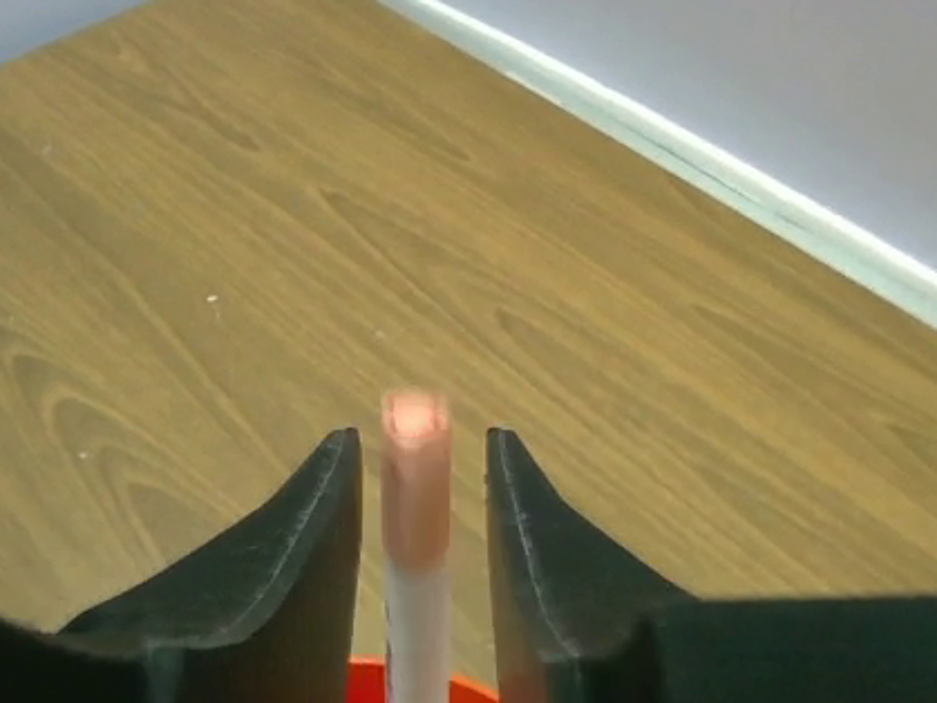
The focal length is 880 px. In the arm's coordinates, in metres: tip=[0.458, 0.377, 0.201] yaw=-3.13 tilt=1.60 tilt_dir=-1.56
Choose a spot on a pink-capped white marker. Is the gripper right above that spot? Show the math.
Pink-capped white marker: pixel (412, 567)
Spot straight below the gripper: (421, 452)
Offset right in the picture ≈ -0.001 m
Offset up in the picture ≈ -0.013 m
Picture right, in the arm's axes = (cos(yaw), sin(yaw)) = (cos(-3.13), sin(-3.13)) = (-1.000, -0.012)
Picture up, in the arm's axes = (-sin(yaw), cos(yaw)) = (0.012, -1.000)
Move = offset right × picture right + offset up × picture up = -0.001 × (-1.000, -0.012) + (-0.013) × (0.012, -1.000) = (0.001, 0.013) m
Target = tip + move = (0.458, 0.377) + (0.001, 0.013) = (0.459, 0.390) m
Length of the move = √(0.001² + 0.013²) = 0.013 m
Lined up (within 0.02 m)? 0.013 < 0.02, so yes
